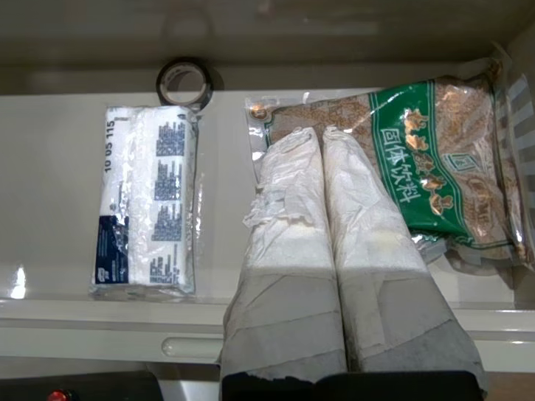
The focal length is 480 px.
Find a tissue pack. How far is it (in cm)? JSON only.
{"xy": [147, 201], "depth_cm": 46.6}
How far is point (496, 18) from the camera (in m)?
0.419
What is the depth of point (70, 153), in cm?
53.0
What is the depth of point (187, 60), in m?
0.522
